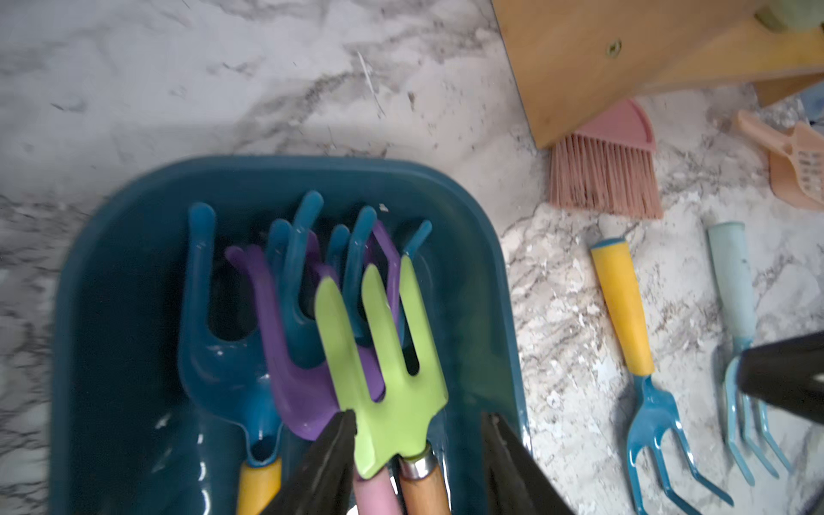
jaw alignment to the storage box located at (133, 267): left 11 centimeters, then up 4 centimeters
gripper tip distance to the green rake located at (383, 355): 6 centimeters
forward end effector travel left to the storage box located at (133, 267): 4 centimeters
